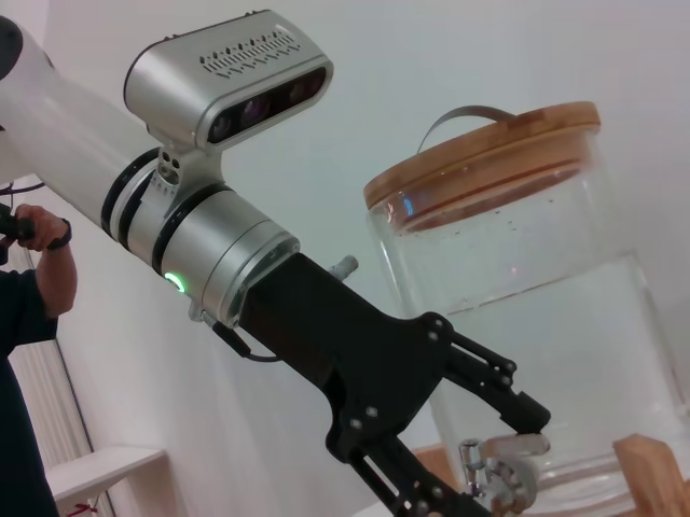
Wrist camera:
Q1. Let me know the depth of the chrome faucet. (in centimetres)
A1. That's 35.7 cm.

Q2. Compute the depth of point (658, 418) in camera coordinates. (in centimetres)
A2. Maybe 34.5 cm.

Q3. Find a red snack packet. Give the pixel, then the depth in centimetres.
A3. I'd need a view that shows the red snack packet, and this one doesn't.

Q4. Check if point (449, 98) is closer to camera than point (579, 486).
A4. no

